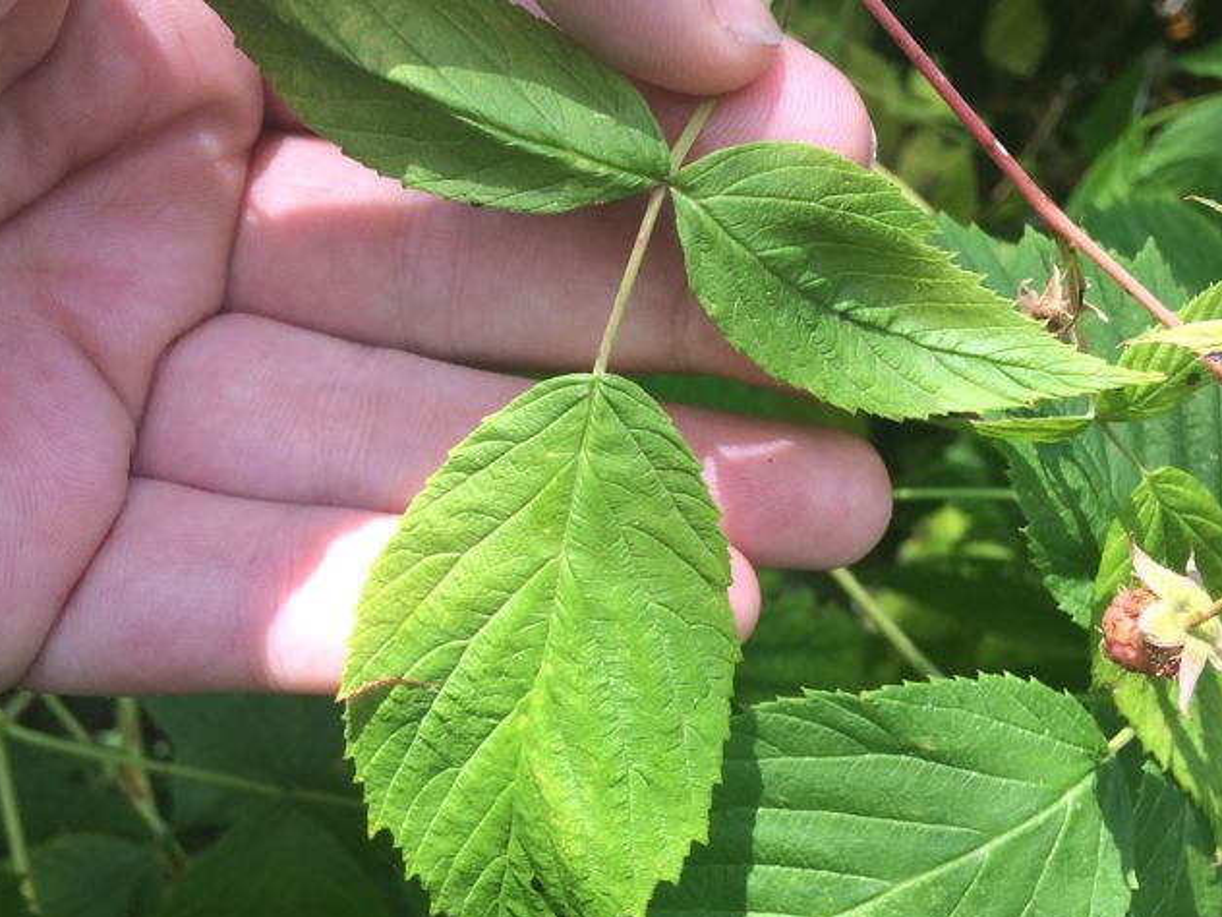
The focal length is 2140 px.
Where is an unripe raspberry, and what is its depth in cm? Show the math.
Position in the image: (1134, 639)
Edge pixels: (1114, 596), (1159, 676)
Apparent span = √((1159 - 1114)² + (676 - 596)²) = 92 px
True span ≈ 1.0 cm
Distance = focal length × true span / apparent span = 2140 × 1.0 / 92 = 23.3 cm
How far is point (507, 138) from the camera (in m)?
0.23
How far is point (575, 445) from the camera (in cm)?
23.4
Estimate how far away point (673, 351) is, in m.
0.26
